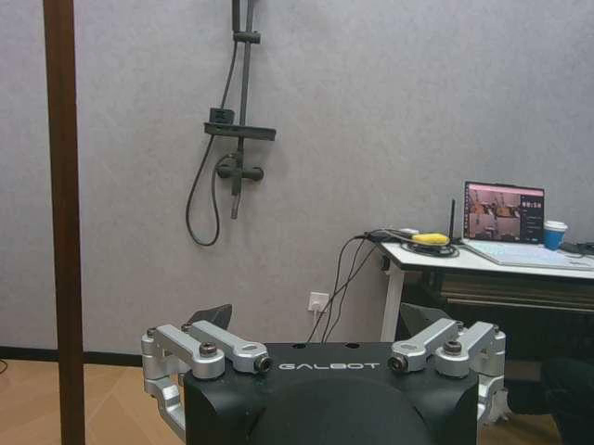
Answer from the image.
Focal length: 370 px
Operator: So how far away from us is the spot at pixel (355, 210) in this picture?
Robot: Around 1.60 metres
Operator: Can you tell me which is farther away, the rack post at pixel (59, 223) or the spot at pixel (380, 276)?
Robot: The spot at pixel (380, 276)
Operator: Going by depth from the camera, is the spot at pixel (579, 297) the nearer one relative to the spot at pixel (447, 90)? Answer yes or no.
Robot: Yes
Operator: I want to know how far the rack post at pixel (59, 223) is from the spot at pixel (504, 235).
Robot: Around 1.46 metres
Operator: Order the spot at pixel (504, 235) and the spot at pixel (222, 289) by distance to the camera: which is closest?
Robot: The spot at pixel (504, 235)
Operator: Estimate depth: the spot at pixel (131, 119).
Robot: Around 1.51 metres
